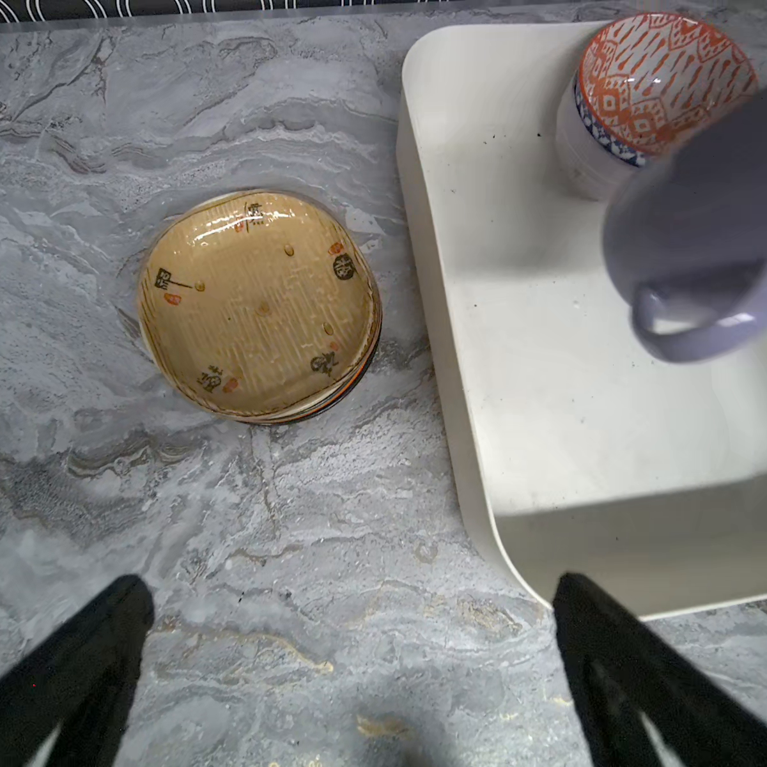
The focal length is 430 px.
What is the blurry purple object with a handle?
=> It looks like a mug.
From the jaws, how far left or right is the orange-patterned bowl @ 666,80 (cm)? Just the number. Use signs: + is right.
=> 24.8
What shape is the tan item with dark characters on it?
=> It is round.
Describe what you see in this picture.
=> A stack of plates sits on a grey marbled surface beside a white bin with a patterned bowl in it, while a purple mug is in view at the right and two dark gripper fingers show at the bottom.
